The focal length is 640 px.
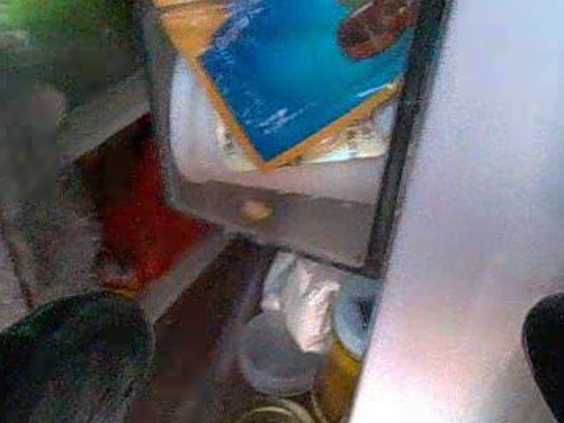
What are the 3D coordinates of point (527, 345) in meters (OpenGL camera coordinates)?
(0.039, -0.021, -0.098)

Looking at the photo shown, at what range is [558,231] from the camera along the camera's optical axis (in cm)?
10.5

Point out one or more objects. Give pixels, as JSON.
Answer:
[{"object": "clear bin", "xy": [276, 137]}]

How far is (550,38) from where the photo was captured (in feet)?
0.310

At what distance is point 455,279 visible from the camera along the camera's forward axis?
120 mm

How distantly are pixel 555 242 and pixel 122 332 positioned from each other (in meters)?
0.073

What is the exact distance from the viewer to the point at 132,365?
100mm

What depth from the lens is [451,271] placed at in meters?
0.120

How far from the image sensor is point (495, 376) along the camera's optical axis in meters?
0.125

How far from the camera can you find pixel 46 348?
0.072 meters

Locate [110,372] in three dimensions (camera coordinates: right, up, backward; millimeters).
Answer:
(-24, -23, -89)

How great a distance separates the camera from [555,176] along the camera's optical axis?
10.2 cm
